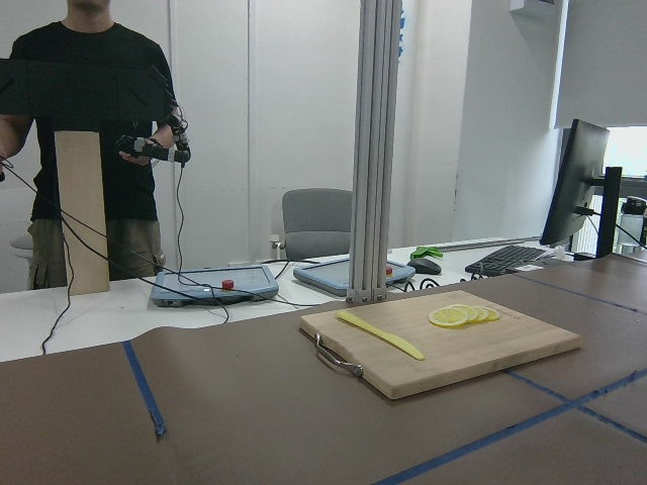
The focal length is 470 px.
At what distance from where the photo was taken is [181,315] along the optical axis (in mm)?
1038

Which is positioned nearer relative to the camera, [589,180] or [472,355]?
[472,355]

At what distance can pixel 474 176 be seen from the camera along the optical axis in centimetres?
269.0

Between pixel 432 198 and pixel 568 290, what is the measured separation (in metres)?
1.923

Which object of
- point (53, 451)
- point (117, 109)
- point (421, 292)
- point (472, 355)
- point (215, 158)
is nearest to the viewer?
point (53, 451)

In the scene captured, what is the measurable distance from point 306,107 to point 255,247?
2.916 ft

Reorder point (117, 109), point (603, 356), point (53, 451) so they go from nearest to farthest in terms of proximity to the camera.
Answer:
1. point (53, 451)
2. point (603, 356)
3. point (117, 109)

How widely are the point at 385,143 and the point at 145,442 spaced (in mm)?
560

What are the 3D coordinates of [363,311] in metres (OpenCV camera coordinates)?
(0.061, 0.104, 0.733)

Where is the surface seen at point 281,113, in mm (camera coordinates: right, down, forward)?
(-247, -765, 2731)

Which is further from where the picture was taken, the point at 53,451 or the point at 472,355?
the point at 472,355

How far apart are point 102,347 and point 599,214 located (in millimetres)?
1323

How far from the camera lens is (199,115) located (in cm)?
249.7

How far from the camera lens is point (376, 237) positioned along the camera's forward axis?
803 mm

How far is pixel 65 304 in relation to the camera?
1089 millimetres

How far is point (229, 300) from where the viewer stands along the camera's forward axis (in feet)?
3.626

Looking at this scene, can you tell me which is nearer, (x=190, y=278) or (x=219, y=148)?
(x=190, y=278)

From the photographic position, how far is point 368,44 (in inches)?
28.80

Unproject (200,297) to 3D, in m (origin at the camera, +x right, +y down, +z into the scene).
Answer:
(-0.282, 0.120, 1.076)

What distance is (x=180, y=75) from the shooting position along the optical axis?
241.0 centimetres

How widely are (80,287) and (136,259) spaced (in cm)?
40.9

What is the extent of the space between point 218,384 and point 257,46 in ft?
7.878

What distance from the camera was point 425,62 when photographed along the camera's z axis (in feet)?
8.910
